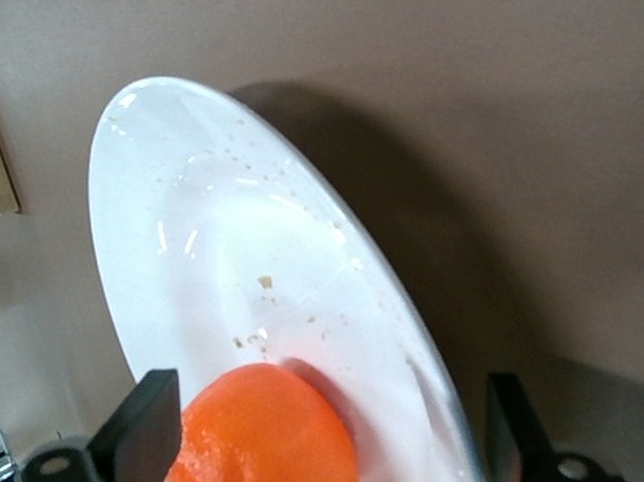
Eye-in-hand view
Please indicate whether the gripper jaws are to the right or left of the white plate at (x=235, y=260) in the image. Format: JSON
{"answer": "right"}
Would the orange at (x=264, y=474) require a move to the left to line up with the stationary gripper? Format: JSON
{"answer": false}
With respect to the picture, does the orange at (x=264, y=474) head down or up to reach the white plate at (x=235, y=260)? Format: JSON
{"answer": "up"}
